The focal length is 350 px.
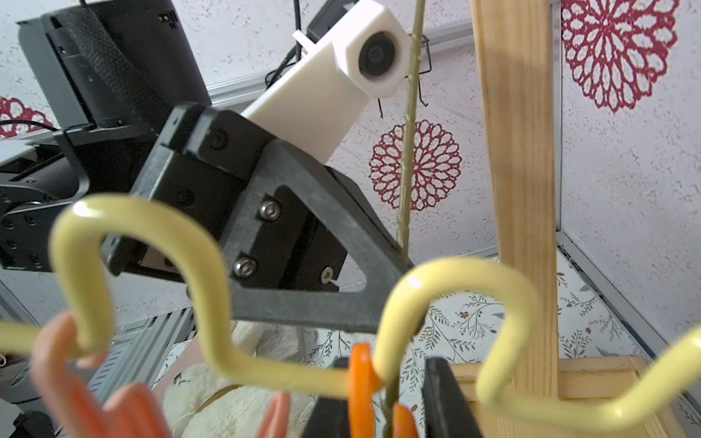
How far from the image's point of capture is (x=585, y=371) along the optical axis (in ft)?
1.25

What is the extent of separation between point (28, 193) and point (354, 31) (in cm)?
18.1

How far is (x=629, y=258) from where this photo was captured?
47.0cm

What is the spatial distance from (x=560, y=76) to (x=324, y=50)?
20.61 inches

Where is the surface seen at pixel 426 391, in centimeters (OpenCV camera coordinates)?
(1.9, 3.8, 8.8)

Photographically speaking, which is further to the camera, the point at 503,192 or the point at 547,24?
the point at 503,192

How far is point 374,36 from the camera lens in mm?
150

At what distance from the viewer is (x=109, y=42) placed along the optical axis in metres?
0.16

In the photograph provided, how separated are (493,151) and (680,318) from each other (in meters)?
0.37

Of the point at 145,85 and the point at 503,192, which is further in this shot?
the point at 503,192

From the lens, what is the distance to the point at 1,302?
2.418 feet

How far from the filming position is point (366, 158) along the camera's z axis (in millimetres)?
619

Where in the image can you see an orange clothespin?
(361, 394)

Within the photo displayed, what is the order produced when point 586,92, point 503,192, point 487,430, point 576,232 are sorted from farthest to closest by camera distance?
point 576,232 > point 586,92 > point 487,430 > point 503,192

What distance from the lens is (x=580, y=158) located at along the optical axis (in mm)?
526

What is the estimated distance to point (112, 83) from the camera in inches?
6.54

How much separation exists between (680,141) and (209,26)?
61.5 cm

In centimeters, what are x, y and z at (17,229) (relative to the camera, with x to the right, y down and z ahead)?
(-16.8, 0.3, 20.2)
